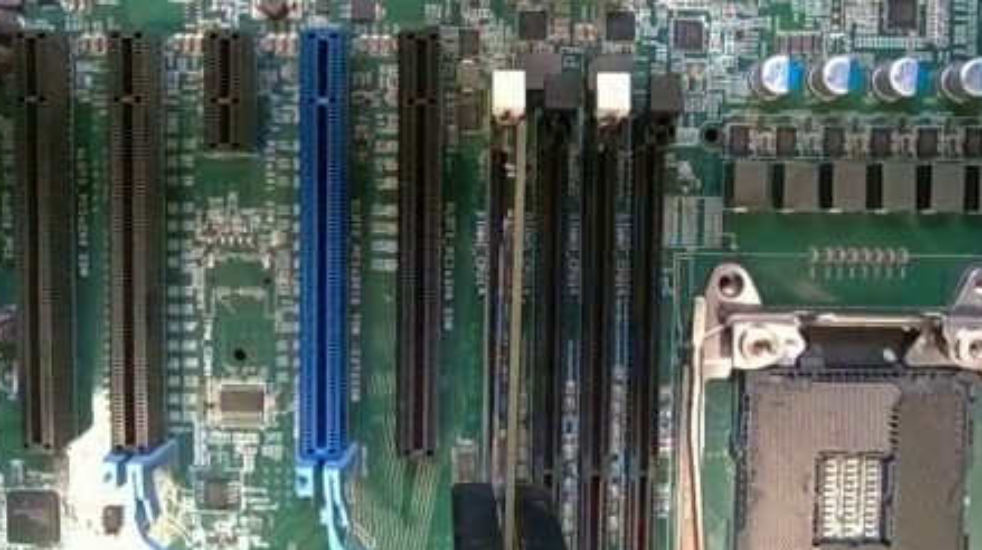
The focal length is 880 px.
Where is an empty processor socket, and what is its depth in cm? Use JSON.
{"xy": [855, 481], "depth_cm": 19.2}
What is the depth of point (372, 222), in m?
0.193
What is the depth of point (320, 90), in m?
0.183
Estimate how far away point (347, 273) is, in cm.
19.2
